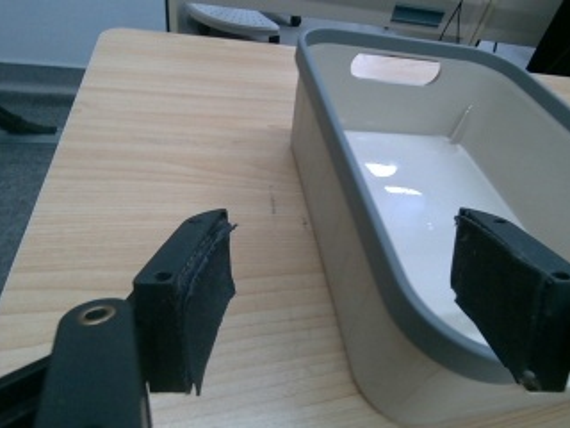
range to the point at (430, 393) ... 15.2 centimetres.
range to the point at (426, 132) ... 37.1 centimetres.
range to the point at (399, 389) ... 16.2 centimetres.
range to the point at (239, 84) ... 39.3 centimetres.
